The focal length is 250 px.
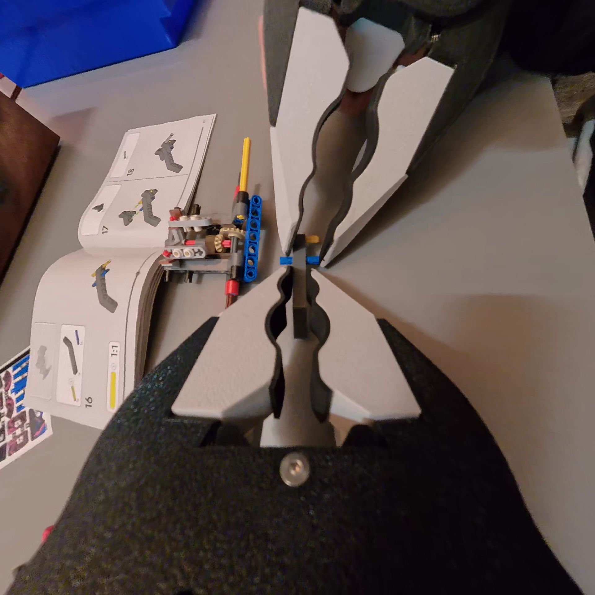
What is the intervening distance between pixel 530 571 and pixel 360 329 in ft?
0.203

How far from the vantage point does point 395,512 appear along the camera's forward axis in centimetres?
4.4

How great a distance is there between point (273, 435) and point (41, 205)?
32.6 cm

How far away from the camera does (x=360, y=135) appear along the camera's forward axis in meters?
0.182

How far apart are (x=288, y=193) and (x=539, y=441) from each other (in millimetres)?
161

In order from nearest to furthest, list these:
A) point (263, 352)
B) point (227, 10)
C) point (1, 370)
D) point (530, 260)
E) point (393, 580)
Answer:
point (393, 580) < point (263, 352) < point (530, 260) < point (1, 370) < point (227, 10)

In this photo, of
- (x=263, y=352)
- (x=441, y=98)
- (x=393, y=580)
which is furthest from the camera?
(x=441, y=98)

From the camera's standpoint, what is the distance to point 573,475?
4.11 inches

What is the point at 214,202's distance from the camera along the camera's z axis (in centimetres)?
19.9

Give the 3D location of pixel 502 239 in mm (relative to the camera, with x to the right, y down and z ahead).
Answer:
(113, -32, 137)

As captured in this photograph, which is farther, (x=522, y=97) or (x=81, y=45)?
(x=81, y=45)

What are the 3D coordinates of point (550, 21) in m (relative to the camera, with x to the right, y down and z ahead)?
(0.142, -0.155, 0.140)

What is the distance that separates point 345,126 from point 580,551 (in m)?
0.256

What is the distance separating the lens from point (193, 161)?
217mm

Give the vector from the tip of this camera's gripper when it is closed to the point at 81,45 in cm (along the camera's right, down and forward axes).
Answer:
(-24.8, -27.5, 13.4)

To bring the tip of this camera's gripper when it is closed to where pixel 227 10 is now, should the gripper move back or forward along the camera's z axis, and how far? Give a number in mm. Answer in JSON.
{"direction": "forward", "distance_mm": 122}

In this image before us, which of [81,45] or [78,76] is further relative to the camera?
[78,76]

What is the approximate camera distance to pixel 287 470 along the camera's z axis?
5.1 cm

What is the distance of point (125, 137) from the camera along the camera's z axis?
254mm

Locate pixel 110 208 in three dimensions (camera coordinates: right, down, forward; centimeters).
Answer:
(-16.4, -7.8, 21.9)

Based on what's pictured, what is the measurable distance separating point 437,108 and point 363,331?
0.103 meters

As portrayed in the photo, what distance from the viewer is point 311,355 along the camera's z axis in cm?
14.6

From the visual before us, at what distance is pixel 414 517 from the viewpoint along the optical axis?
4.4 cm

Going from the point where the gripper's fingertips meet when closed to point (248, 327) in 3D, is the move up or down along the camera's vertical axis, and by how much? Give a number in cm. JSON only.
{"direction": "down", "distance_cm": 2.6}

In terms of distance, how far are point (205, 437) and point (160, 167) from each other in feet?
0.807

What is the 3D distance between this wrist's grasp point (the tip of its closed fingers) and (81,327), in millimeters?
156

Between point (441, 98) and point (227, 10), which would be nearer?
point (441, 98)
